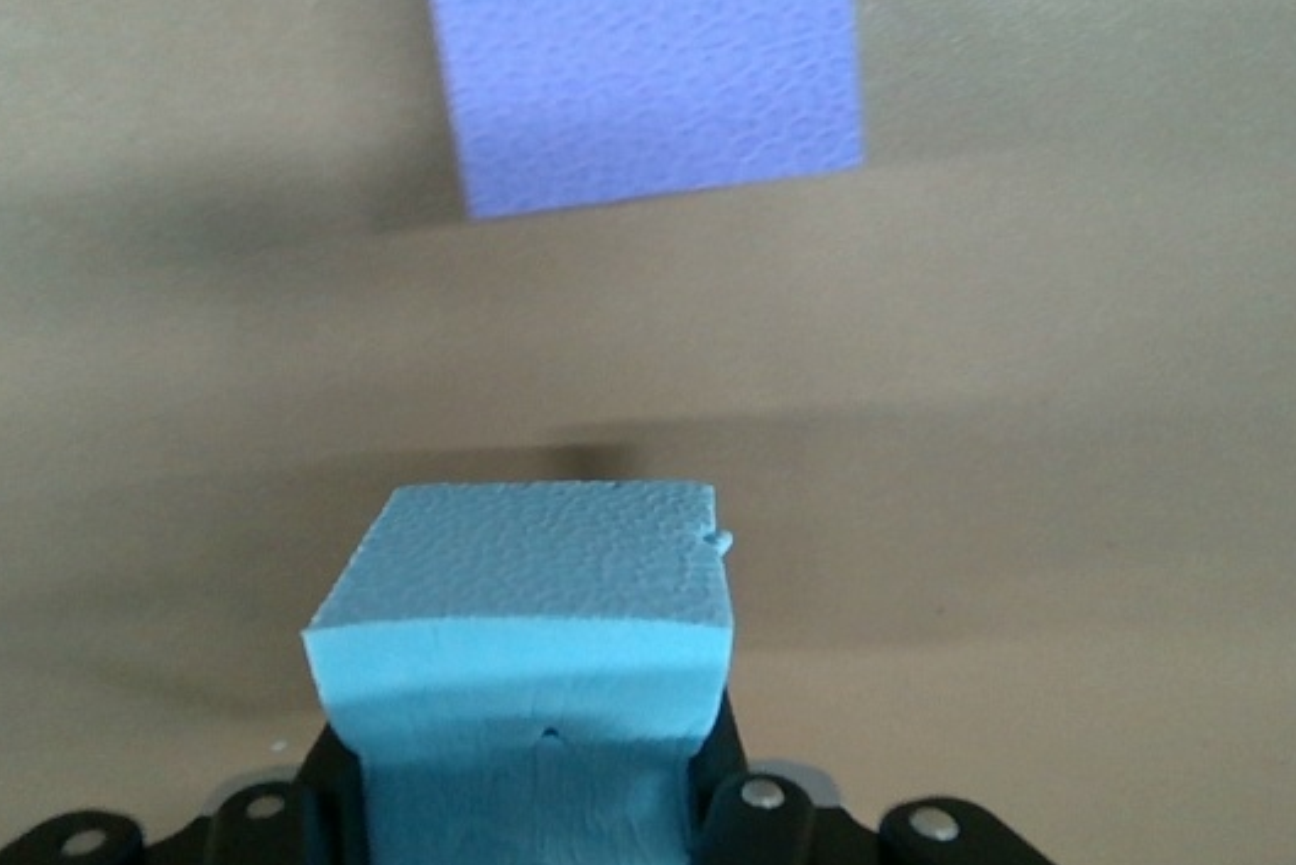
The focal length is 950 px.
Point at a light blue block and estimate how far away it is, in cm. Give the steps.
Position in the image: (523, 643)
Endpoints: (331, 721), (711, 721)
Size in pixels = 711 - 331 = 380 px
Actual size ≈ 5.2 cm
Depth = focal length × actual size / size in pixels = 950 × 5.2 / 380 = 13.0 cm
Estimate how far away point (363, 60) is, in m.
0.190
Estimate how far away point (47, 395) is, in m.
0.213
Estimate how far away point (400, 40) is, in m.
0.189
